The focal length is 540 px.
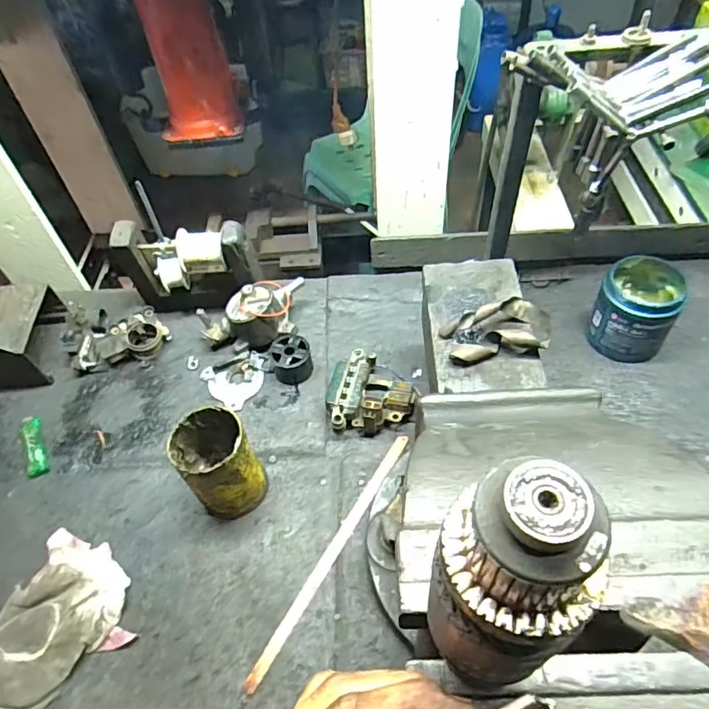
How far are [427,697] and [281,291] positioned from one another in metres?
0.582

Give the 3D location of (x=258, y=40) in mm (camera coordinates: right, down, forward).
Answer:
(-424, -1392, 2385)

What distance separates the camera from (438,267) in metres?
0.598

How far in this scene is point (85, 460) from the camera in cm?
65.7

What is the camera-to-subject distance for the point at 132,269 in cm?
70.5

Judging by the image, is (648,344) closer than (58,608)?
No

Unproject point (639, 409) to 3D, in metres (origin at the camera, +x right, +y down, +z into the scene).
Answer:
(0.345, 0.067, 0.652)

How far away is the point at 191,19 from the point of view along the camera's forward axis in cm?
72.6

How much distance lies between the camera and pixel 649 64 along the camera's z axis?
51.4cm

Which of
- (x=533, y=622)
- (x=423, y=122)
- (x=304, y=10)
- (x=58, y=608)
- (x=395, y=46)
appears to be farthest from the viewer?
(x=304, y=10)

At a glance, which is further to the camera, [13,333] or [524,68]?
[13,333]

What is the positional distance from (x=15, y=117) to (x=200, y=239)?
0.638 m

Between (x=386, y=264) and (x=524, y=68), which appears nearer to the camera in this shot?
(x=524, y=68)

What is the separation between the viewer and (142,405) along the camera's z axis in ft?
2.285

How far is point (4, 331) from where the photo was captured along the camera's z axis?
2.163 ft

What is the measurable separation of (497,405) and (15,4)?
102.5cm

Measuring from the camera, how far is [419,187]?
0.836 meters

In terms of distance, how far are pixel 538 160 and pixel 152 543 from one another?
95.4 centimetres

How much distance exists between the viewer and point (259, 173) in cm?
269.5

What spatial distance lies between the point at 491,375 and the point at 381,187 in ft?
1.457

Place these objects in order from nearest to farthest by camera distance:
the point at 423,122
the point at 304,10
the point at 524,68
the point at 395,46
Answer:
the point at 524,68, the point at 395,46, the point at 423,122, the point at 304,10

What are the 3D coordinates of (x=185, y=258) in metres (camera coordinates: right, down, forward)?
(-0.216, -0.122, 0.686)

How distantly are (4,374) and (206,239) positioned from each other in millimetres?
318
